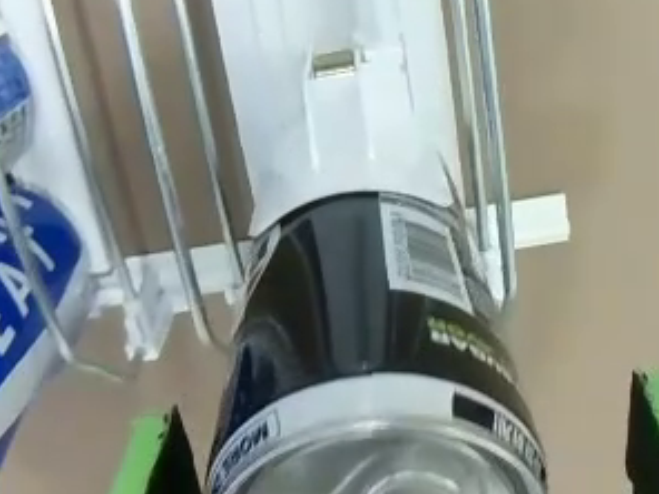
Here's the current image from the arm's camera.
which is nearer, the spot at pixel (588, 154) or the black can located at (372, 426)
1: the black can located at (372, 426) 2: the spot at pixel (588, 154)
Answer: 1
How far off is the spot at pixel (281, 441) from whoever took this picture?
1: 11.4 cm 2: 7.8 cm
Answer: 1
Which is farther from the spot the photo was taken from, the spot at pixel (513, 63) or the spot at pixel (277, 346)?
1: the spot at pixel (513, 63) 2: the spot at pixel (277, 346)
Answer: 1
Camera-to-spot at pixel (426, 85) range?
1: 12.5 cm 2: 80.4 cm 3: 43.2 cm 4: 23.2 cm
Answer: 4
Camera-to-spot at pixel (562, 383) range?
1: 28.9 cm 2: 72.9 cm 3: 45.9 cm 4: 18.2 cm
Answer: 1
